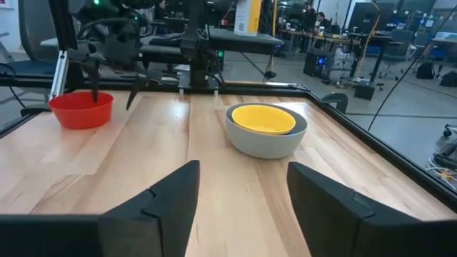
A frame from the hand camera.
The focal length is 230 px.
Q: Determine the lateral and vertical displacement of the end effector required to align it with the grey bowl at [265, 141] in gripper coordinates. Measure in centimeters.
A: Move 5.6 cm right and 10.4 cm down.
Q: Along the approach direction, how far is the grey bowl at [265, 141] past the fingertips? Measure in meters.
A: Close to 0.270 m.
